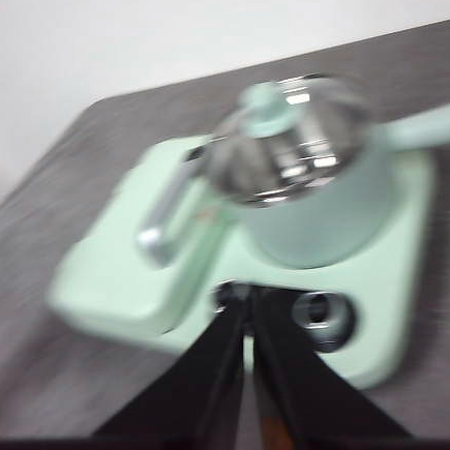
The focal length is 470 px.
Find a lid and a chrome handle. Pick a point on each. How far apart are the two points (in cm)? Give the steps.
Lid: at (296, 129), depth: about 37.9 cm
Chrome handle: at (151, 242), depth: about 41.4 cm
Difference across the image: about 15.7 cm
Depth difference = 41.4 - 37.9 = 3.5 cm
Total distance = sqrt(difference across the image^2 + depth difference^2) = sqrt(15.7^2 + 3.5^2) = 16.1 cm
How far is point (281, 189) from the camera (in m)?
0.34
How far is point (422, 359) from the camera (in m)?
0.36
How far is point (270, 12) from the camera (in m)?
0.77
